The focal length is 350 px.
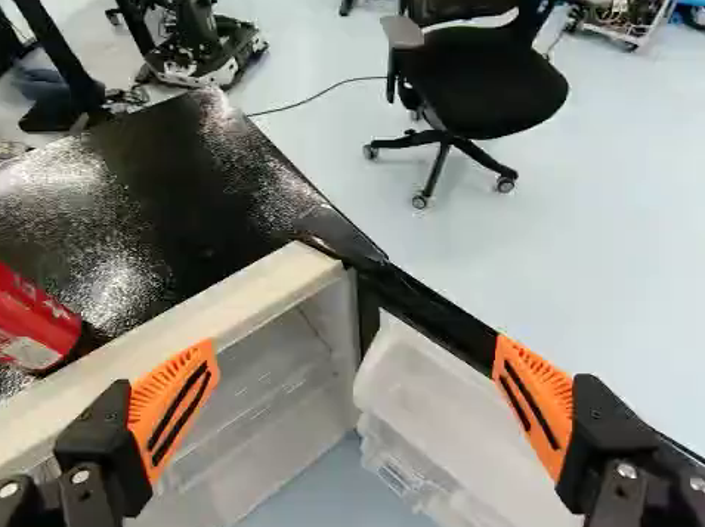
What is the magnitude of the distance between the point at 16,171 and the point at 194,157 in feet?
0.739

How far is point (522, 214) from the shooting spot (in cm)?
144.1

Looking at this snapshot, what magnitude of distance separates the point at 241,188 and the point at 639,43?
9.569 ft

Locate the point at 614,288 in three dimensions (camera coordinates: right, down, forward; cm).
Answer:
(91.9, 8.8, 121.9)

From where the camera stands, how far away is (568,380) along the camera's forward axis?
0.451 feet

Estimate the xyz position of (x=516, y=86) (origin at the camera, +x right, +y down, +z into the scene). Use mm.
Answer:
(531, -575, 1138)

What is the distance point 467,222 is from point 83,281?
1327 mm

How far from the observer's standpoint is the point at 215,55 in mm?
2060

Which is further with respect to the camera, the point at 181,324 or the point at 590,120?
the point at 590,120

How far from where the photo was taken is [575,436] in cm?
11.2

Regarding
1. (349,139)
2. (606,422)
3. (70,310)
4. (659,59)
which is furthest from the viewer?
(659,59)

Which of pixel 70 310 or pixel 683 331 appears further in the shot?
pixel 683 331

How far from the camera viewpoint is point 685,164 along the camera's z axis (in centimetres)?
158.0

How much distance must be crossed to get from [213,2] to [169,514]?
2467mm

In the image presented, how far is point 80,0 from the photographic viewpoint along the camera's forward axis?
3081 millimetres

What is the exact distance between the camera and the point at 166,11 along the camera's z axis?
100.40 inches

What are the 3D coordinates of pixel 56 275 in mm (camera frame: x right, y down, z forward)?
(-283, 11, 334)

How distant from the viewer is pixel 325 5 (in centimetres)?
277.2

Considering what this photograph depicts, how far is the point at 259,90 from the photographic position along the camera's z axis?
6.775ft

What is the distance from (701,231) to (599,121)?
0.749 metres

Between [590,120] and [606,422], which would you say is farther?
[590,120]

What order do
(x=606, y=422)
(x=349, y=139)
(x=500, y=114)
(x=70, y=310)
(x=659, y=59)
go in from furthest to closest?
(x=659, y=59) > (x=349, y=139) > (x=500, y=114) > (x=70, y=310) > (x=606, y=422)

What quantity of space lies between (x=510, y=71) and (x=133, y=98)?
6.544 feet
